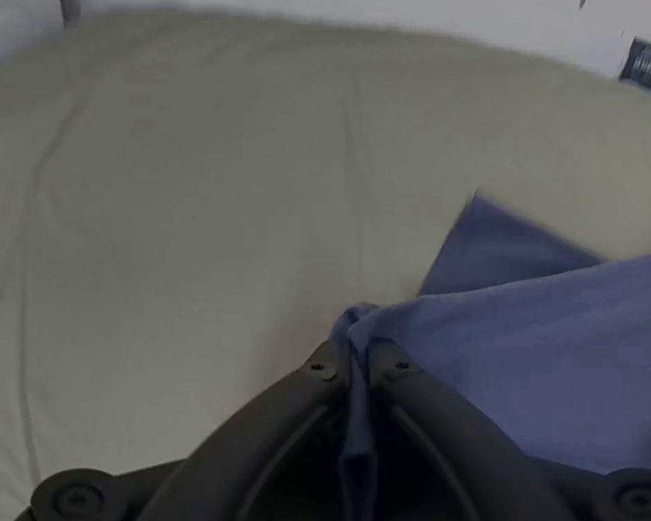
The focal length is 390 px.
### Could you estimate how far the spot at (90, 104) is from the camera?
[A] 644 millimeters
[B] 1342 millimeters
[A] 644 millimeters

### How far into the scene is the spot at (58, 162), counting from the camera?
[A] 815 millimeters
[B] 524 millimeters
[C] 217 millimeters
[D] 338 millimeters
[B] 524 millimeters

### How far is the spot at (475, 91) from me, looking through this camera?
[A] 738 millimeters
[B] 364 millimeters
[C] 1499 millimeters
[A] 738 millimeters

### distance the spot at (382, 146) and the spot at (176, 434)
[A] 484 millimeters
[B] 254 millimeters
[A] 484 millimeters

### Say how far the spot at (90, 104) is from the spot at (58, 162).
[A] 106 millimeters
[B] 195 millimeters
[B] 195 millimeters

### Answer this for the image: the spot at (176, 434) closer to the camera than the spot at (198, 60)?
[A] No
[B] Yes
[B] Yes

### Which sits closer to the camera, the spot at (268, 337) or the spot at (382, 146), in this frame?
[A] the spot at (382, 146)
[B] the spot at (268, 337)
[B] the spot at (268, 337)

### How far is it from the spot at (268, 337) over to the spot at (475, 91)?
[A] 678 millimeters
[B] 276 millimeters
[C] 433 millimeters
[A] 678 millimeters

